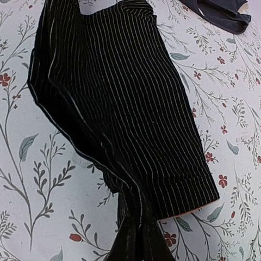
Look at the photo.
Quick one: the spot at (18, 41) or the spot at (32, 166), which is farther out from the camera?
spot at (18, 41)
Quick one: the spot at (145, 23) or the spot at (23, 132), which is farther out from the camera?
spot at (145, 23)
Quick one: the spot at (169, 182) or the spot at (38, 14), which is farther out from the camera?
spot at (38, 14)
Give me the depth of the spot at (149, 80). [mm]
198
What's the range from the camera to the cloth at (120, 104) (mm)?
182
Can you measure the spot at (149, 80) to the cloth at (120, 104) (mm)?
45
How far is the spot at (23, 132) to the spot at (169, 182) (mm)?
141
